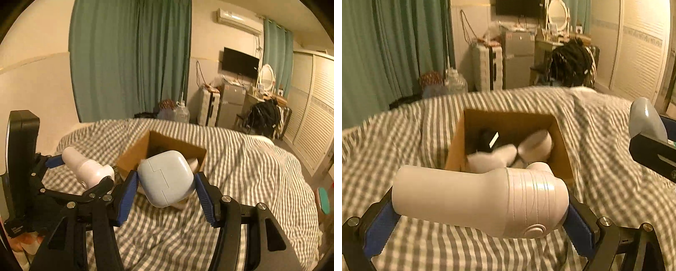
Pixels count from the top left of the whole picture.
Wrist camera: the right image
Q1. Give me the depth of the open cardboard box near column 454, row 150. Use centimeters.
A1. 30.3 centimeters.

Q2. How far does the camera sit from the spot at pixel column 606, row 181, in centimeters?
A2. 32.1 centimeters.

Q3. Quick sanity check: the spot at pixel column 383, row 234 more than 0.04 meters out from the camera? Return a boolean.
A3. True

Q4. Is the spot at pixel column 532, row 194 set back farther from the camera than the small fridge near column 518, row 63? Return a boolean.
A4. False

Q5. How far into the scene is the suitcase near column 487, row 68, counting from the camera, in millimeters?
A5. 1859 millimeters.

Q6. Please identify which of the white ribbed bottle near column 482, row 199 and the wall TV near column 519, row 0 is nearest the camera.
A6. The white ribbed bottle.

